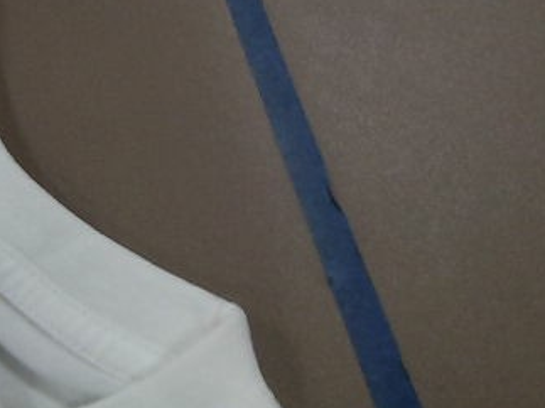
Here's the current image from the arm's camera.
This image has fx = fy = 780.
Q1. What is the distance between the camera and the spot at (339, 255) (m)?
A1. 0.193 meters

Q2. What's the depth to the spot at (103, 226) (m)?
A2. 0.197 meters

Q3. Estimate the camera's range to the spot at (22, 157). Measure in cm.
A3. 20.8 centimeters

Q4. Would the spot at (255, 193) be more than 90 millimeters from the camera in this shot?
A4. yep

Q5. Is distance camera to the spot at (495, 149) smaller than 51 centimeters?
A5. yep

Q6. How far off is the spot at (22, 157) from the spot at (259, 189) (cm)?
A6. 6.5 centimeters

